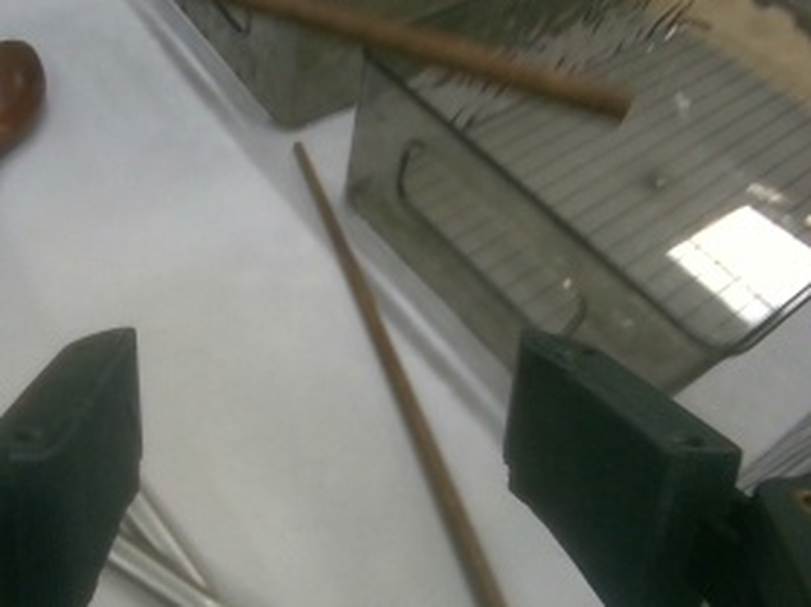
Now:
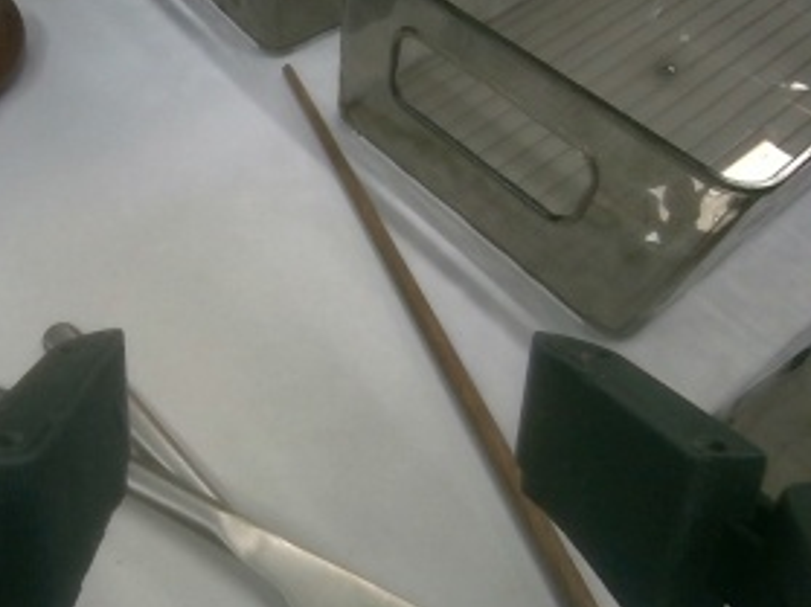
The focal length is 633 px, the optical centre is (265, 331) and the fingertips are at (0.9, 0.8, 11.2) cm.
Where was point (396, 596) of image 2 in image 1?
out of view
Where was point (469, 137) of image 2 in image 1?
[463, 236]
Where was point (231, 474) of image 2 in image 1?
[219, 559]
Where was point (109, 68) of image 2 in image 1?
[124, 126]
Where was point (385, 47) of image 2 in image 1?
[395, 151]
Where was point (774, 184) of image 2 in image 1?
[742, 343]
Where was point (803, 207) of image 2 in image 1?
[769, 330]
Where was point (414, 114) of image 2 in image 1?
[416, 213]
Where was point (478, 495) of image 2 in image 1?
[451, 595]
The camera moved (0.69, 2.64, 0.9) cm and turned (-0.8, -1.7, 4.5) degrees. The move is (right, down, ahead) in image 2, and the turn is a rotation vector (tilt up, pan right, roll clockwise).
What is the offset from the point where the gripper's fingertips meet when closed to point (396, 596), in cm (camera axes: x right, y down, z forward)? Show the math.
In image 1: out of view, so can't triangulate
Depth: about 17.8 cm
Right of the camera = (x - centre x) * depth / focal length = (396 - 265) * 17.8 / 633 = 3.7 cm
Down from the camera = (y - centre y) * depth / focal length = (596 - 331) * 17.8 / 633 = 7.5 cm
From the fingertips = (right, down, depth) - fingertips = (3.7, 7.5, 17.8) - (0.9, 0.8, 11.2) = (2.8, 6.7, 6.6) cm
Would closing now pinch that exact spot? no
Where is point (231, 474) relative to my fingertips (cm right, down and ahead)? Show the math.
In image 1: (219, 559)
Lens distortion: small
With the camera's turn undone = (219, 559) rotated by (0.8, 1.7, -4.5) degrees = (256, 551)
Parallax in y = 551 - 474 = 77 px
Pixels from centre = 551 - 331 = 220 px
Depth = (focal length * move down - pixels from centre * move ahead) / parallax = (633 * 2.64 - 220 * 0.9) / 77 = (1671.12 - 198) / 77 = 1473.12 / 77 = 19.1 cm
Right of the camera = (x - centre x) * depth / focal length = (231 - 265) * 19.1 / 633 = -1.0 cm
Down from the camera = (y - centre y) * depth / focal length = (474 - 331) * 19.1 / 633 = 4.3 cm
From the fingertips = (right, down, depth) - fingertips = (-1.0, 4.3, 19.1) - (0.9, 0.8, 11.2) = (-1.9, 3.5, 7.9) cm
Would closing now pinch that exact spot? no
